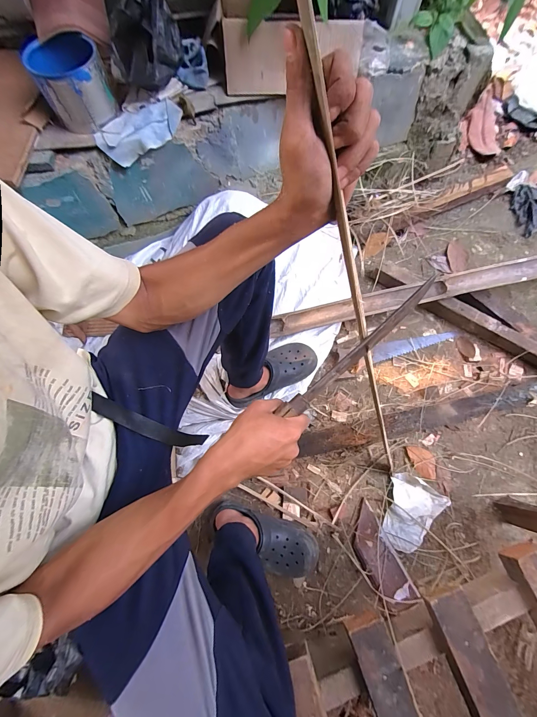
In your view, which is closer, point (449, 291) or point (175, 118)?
point (175, 118)

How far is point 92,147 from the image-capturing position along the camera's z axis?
27.74 inches

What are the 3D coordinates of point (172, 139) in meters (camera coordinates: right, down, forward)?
(-0.242, -0.553, 0.731)

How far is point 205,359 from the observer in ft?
1.532

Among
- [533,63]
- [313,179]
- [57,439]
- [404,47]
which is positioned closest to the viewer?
[313,179]

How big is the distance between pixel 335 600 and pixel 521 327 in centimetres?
93.4

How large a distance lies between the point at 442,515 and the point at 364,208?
0.974 meters

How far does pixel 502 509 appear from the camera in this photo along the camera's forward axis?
754 mm

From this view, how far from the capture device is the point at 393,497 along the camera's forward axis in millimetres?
758

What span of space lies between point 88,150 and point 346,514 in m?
1.125

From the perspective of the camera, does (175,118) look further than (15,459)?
Yes

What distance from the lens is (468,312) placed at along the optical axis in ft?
2.913

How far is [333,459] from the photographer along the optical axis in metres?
0.809

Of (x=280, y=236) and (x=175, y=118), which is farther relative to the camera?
(x=175, y=118)

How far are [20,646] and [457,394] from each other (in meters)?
0.998

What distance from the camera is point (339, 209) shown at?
0.860ft

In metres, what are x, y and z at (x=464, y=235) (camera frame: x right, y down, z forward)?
(0.715, -0.448, 1.053)

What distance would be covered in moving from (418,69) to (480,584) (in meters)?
1.254

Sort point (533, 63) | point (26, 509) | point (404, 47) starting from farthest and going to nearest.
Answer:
point (533, 63)
point (404, 47)
point (26, 509)

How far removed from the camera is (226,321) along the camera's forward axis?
46.0 cm

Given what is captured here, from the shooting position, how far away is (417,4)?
0.764 m

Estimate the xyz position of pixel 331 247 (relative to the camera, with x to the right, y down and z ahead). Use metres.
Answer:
(0.204, -0.358, 0.938)

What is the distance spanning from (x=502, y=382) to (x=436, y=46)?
97.0 cm
